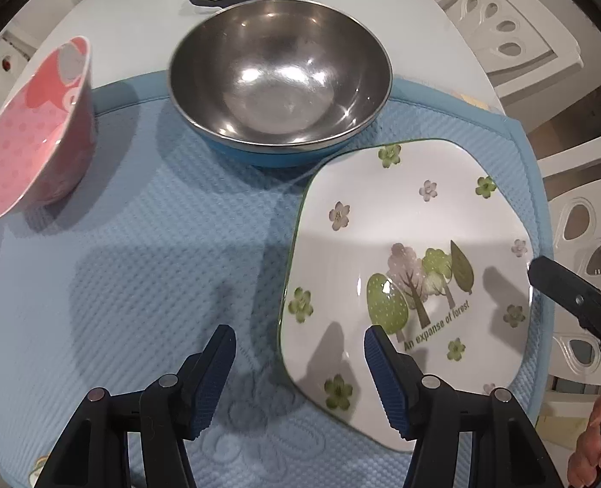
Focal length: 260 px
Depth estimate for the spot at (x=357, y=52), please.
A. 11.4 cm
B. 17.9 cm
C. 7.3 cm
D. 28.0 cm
A
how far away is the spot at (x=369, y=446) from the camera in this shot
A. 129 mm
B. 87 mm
A
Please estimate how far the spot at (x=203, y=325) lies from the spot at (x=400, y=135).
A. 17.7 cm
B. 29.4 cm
A
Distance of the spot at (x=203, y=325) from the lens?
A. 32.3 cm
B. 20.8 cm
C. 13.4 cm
C
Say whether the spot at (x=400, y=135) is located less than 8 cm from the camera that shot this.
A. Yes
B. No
B
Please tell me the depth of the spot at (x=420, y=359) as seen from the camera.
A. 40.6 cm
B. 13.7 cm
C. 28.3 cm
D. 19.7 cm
B
